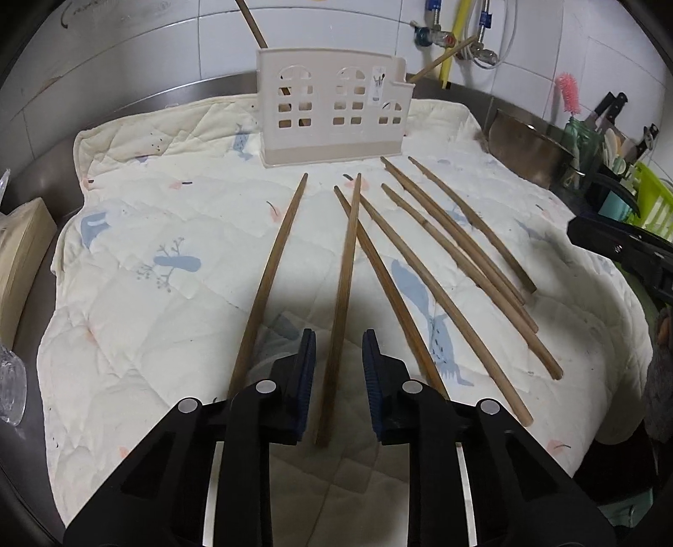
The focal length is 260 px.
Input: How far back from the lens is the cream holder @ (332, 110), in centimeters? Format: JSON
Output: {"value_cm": 24.9}
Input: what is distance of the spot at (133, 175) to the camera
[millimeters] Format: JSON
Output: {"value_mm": 246}
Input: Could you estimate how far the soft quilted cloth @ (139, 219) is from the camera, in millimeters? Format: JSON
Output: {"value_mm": 205}
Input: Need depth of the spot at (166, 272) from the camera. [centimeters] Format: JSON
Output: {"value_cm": 16.7}
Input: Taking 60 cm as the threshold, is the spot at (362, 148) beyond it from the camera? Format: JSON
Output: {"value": false}
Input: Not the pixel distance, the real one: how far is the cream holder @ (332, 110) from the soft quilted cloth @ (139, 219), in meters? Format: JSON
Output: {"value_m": 0.239}
